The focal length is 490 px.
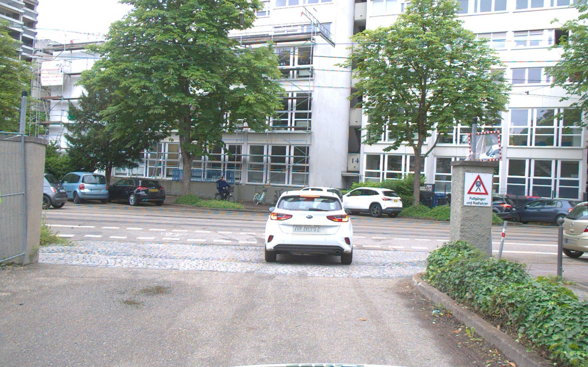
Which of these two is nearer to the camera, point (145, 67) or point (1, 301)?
point (1, 301)

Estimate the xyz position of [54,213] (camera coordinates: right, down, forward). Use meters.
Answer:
(-9.42, 1.22, 19.03)

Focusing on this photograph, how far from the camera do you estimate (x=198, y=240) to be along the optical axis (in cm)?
1383

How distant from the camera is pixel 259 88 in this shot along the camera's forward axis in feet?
87.6

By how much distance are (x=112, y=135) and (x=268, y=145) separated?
11.0m

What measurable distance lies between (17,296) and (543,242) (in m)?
15.5

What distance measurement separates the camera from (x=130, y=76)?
24911 millimetres

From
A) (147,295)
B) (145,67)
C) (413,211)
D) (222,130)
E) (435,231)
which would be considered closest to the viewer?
(147,295)

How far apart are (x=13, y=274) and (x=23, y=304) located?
1.68 meters

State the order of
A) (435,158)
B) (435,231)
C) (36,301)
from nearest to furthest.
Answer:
(36,301)
(435,231)
(435,158)

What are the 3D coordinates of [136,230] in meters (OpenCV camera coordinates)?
(-5.02, 1.46, 15.30)

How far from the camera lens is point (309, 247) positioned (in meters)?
9.57

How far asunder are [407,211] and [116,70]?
17548 millimetres

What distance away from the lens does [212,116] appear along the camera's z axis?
1080 inches

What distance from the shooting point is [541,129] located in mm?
41710

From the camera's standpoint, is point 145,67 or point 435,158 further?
point 435,158

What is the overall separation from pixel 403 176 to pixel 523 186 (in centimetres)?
914

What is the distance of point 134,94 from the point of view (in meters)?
25.4

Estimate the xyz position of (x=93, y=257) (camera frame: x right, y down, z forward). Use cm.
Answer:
(-388, 138, 935)

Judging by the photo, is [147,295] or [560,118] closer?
[147,295]

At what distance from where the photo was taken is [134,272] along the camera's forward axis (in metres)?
7.79

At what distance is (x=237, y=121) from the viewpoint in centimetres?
3273

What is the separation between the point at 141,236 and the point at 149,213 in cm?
794
